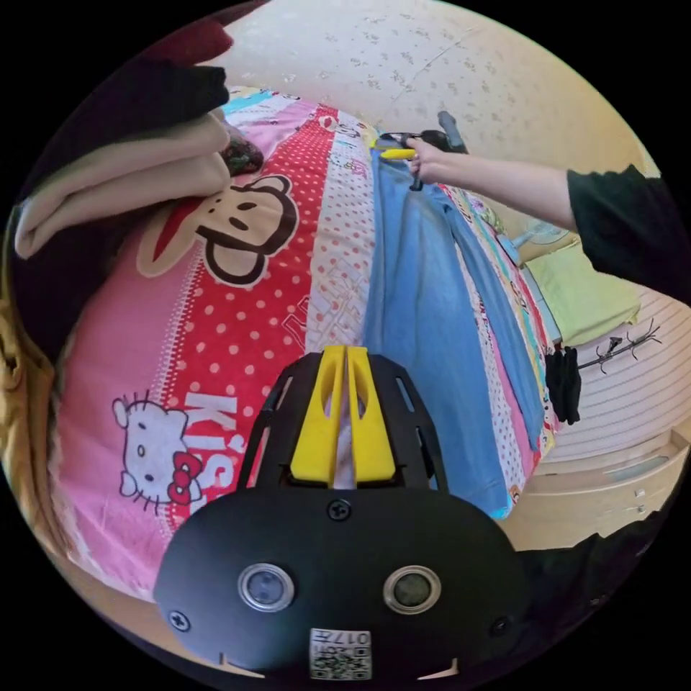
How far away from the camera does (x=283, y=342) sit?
16.2 centimetres

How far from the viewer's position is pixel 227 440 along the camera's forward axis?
11.9 centimetres

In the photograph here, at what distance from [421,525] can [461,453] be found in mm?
210

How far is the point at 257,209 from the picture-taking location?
187 mm

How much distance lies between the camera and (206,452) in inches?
4.32

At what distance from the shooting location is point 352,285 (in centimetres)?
21.3

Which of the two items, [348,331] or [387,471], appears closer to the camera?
[387,471]

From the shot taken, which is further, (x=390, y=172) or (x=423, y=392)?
(x=390, y=172)

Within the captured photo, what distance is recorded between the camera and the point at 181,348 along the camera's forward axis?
0.404 feet

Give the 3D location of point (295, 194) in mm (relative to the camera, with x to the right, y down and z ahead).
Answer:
(-70, -212, 218)

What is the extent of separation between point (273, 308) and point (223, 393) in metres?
0.081

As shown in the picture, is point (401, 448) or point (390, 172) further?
point (390, 172)

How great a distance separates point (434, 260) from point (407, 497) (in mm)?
334

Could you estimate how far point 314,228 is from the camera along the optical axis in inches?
8.41

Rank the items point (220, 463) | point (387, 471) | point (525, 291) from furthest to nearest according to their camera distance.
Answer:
point (525, 291) > point (220, 463) > point (387, 471)

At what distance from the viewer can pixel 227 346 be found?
0.461 feet

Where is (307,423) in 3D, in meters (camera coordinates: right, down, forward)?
(-0.016, 0.028, 0.078)

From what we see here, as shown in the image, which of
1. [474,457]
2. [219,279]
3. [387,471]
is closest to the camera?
[387,471]

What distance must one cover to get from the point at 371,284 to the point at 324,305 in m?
0.068

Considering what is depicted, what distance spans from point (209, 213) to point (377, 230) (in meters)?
0.222

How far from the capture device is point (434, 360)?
0.232m

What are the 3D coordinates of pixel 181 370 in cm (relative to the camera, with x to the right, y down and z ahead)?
(-12.2, 1.3, 11.9)

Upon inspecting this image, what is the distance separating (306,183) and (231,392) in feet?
0.975
